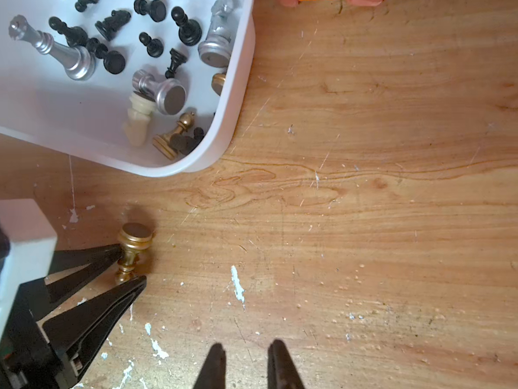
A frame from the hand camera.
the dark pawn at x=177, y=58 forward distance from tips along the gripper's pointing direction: 21.5 cm.
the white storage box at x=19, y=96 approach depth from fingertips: 23.4 cm.
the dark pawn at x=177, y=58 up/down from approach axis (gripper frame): Up: 7.1 cm.
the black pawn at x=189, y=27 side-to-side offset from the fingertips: Left: 5.3 cm.
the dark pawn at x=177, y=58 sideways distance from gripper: Left: 6.4 cm.
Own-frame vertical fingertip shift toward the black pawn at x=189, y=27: Up.
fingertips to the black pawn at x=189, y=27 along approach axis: 22.4 cm.
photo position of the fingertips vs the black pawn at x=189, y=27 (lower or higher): Lower.
